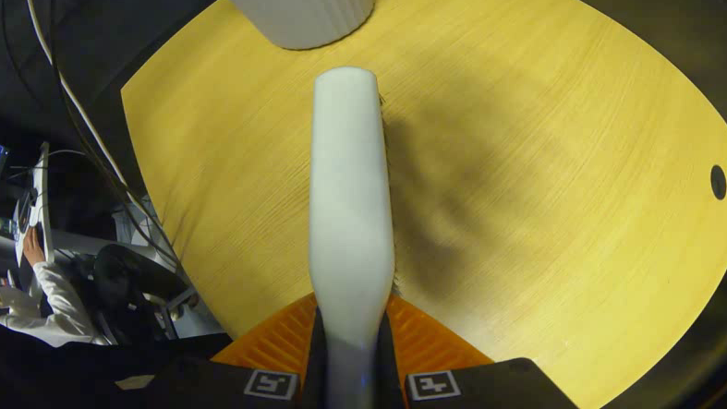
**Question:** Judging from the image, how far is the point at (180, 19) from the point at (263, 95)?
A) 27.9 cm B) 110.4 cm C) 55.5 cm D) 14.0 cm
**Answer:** B

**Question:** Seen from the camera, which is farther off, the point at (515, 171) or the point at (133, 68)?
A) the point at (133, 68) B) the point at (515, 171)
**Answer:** A

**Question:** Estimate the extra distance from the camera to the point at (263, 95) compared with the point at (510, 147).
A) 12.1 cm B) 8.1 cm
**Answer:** B

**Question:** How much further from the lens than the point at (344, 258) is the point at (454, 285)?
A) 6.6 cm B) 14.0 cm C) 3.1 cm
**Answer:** B

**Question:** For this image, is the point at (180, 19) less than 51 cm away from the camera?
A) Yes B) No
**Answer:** B

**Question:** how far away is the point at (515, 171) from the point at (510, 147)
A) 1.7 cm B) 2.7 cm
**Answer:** B

